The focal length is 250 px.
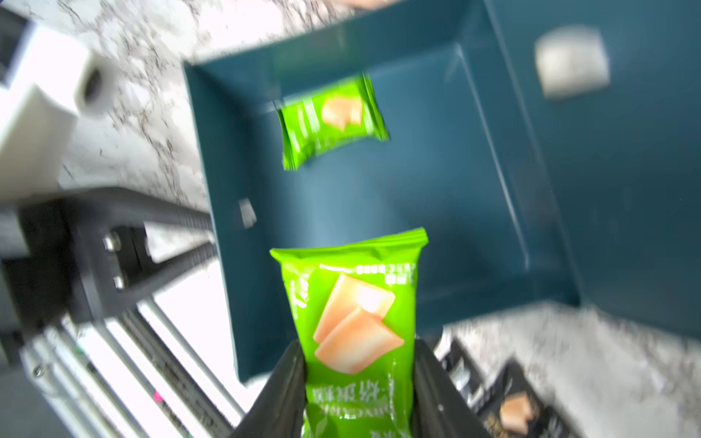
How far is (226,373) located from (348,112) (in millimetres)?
269

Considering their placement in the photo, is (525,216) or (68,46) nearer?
(68,46)

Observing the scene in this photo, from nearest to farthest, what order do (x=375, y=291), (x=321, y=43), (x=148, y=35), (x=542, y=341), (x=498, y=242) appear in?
(x=375, y=291) < (x=321, y=43) < (x=498, y=242) < (x=542, y=341) < (x=148, y=35)

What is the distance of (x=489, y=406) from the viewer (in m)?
0.237

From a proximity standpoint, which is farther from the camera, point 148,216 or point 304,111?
point 304,111

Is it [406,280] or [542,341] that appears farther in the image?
[542,341]

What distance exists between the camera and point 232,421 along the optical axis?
9.97 inches

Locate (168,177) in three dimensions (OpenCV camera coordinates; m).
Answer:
(-0.207, -0.042, 0.275)

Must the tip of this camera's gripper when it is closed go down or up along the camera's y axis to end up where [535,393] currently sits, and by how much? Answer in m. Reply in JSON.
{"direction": "down", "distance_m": 0.113}

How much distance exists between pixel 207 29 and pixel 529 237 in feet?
1.302

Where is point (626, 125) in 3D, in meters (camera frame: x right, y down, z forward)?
(0.098, -0.031, 0.088)

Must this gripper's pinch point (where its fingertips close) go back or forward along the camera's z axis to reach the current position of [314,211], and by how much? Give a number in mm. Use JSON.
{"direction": "forward", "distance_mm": 104}

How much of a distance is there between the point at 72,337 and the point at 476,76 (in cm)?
44.9

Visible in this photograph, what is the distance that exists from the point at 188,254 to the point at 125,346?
18.8 cm

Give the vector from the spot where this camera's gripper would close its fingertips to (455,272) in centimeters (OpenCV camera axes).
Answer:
(7.9, -1.2, 9.3)

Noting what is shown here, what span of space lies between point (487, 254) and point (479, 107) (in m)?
0.110

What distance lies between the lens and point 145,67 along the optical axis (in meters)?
0.288

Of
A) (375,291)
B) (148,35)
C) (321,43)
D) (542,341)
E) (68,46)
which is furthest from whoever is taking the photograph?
(148,35)

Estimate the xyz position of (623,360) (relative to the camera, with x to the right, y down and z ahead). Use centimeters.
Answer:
(28.3, 13.9, 25.5)

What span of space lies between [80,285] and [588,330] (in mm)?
413

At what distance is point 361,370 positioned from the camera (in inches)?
2.95

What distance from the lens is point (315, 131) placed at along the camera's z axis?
0.193 m

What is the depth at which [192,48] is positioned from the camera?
0.956ft

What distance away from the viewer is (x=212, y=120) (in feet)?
0.533

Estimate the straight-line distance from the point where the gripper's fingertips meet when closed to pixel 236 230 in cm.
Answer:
10.9

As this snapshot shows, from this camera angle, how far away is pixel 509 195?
7.52 inches

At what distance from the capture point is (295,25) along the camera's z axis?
29.5cm
